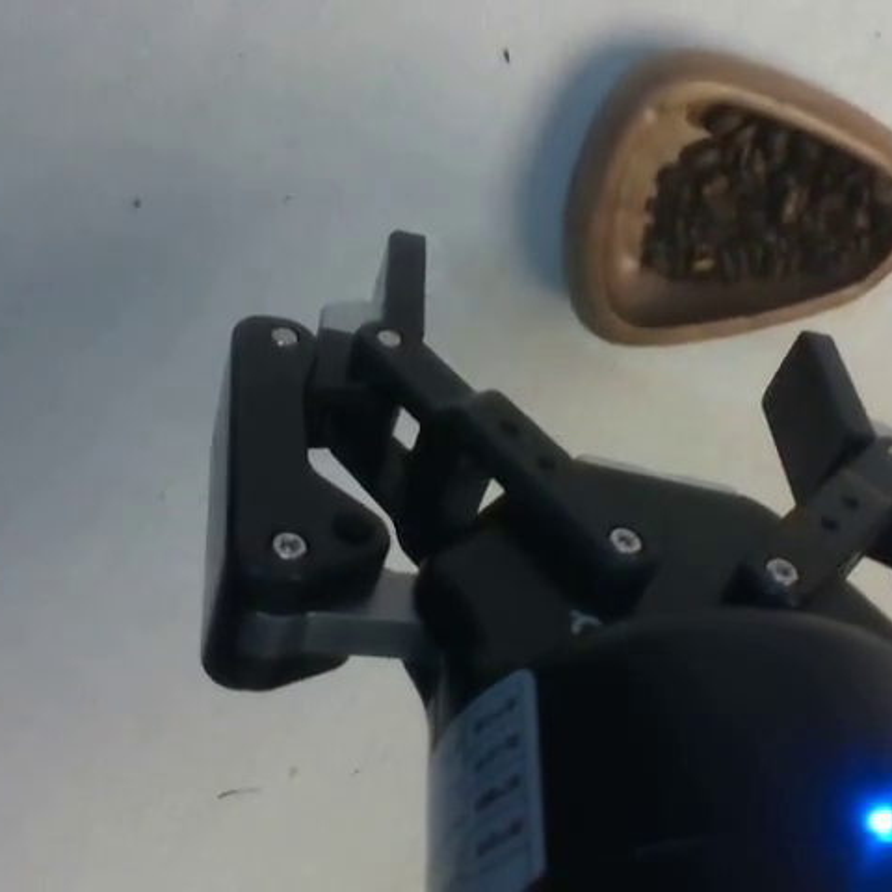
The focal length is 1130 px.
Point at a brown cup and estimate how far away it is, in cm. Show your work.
Position in the image: (642, 129)
Edge pixels: (749, 62), (749, 329)
Size in pixels = 329 − 62 = 267 px
Actual size ≈ 6.8 cm
Depth = focal length × actual size / size in pixels = 1130 × 6.8 / 267 = 28.8 cm
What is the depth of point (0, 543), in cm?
35.3
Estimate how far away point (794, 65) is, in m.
0.286
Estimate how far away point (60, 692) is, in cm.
39.6
